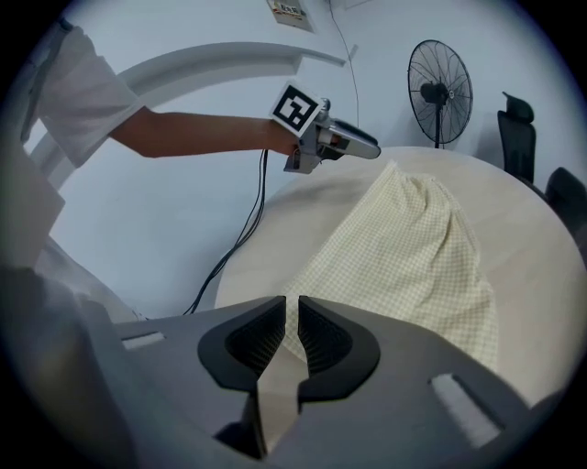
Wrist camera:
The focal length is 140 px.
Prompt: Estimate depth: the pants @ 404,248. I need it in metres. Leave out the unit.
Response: 0.166

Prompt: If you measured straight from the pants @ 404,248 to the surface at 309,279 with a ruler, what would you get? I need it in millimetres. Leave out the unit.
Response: 142

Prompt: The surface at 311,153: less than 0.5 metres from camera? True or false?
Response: true

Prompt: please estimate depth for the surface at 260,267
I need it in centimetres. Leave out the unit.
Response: 24.3

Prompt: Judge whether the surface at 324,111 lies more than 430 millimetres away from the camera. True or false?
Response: false

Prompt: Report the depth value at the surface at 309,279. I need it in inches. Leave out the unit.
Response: 7.1

